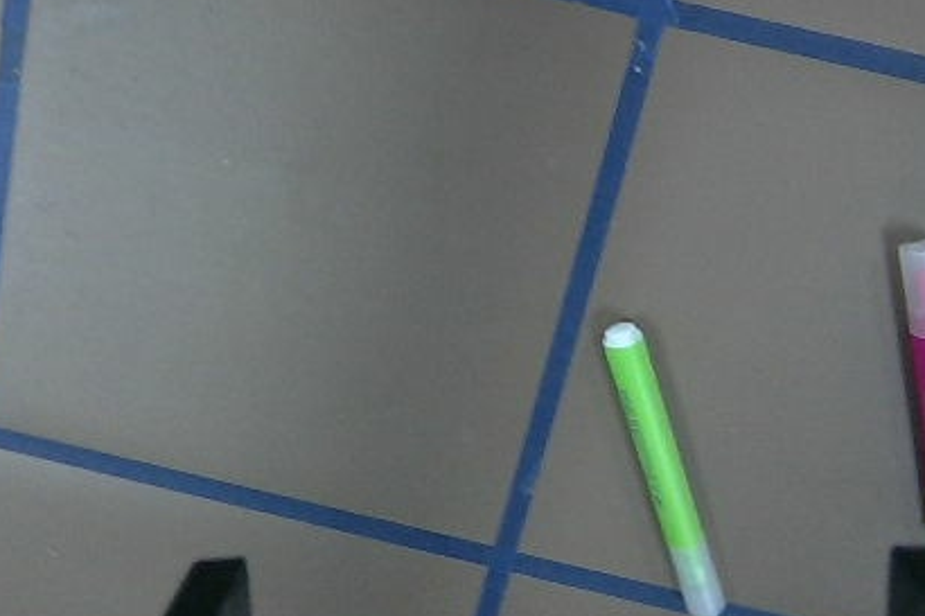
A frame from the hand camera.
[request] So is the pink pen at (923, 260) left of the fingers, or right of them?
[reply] right
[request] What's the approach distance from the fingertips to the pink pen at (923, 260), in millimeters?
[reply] 238
